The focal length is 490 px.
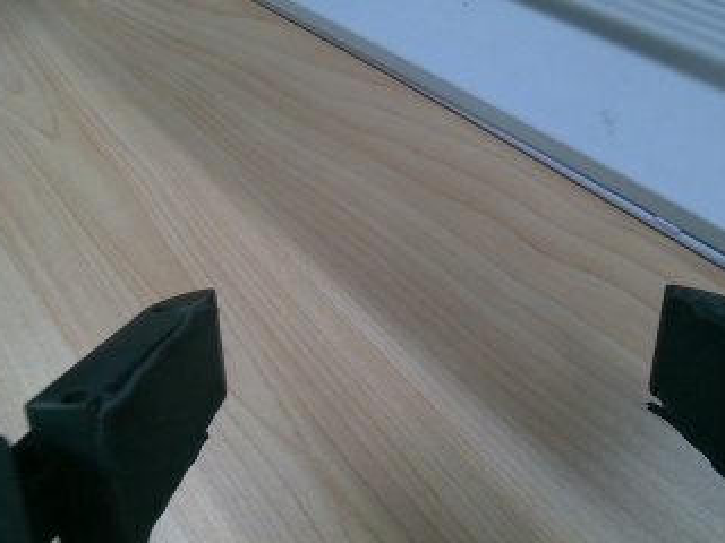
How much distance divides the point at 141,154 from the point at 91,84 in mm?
70

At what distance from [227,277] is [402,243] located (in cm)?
6.8

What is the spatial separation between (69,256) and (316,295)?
0.336ft

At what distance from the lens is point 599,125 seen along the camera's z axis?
0.642 ft

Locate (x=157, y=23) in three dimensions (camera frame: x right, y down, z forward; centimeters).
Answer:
(-11.8, -14.4, 29.3)

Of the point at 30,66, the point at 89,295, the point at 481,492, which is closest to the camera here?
the point at 481,492

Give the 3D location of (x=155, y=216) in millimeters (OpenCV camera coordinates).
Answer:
(-86, -23, 211)

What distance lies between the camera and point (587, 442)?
0.147m

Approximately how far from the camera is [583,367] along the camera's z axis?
15.9 cm

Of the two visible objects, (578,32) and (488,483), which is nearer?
(488,483)

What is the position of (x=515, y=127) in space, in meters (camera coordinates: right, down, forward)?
(0.066, -0.062, 0.206)

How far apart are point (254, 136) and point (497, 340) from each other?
144mm

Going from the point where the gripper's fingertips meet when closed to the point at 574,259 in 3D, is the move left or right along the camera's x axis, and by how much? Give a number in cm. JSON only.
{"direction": "right", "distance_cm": 6.4}

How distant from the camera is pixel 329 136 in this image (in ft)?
0.744

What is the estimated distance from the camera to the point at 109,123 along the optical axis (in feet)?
0.811

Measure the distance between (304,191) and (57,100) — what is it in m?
0.150

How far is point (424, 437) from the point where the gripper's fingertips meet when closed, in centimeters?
6.1

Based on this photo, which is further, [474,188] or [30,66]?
[30,66]

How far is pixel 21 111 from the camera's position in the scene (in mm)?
259

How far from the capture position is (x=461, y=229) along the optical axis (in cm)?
19.4

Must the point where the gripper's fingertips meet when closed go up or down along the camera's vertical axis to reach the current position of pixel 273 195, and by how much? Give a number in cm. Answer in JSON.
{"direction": "up", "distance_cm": 3.9}

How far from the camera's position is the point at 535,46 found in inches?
8.90

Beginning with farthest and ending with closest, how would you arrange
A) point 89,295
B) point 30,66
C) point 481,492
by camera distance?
point 30,66
point 89,295
point 481,492

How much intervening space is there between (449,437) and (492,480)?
18 mm

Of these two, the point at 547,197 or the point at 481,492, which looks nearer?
the point at 481,492

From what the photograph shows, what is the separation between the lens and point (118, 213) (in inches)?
8.41

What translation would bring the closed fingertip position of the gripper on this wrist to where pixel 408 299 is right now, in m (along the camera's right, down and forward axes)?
(0.001, 0.004, 0.068)
